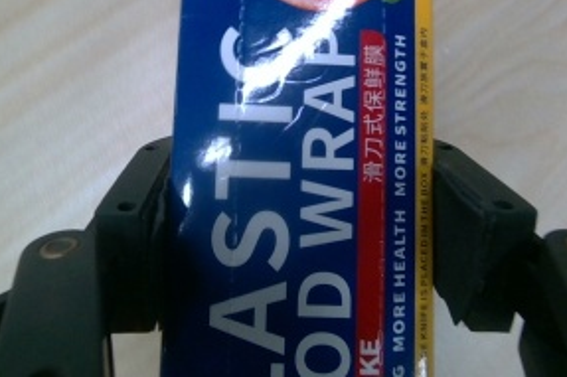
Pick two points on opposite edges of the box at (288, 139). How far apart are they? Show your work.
Actual size: about 5.3 cm
Opposite edges: (172, 138), (433, 141)
Size in pixels = sqrt((433 - 172)^2 + (141 - 138)^2) = 261 px
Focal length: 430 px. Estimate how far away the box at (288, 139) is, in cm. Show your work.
Depth = focal length * actual size / size in pixels = 430 * 5.3 / 261 = 8.7 cm
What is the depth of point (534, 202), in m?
0.14
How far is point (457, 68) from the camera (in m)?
0.14
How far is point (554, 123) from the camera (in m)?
0.14
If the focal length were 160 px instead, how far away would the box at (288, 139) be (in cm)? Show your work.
Depth = focal length * actual size / size in pixels = 160 * 5.3 / 261 = 3.2 cm
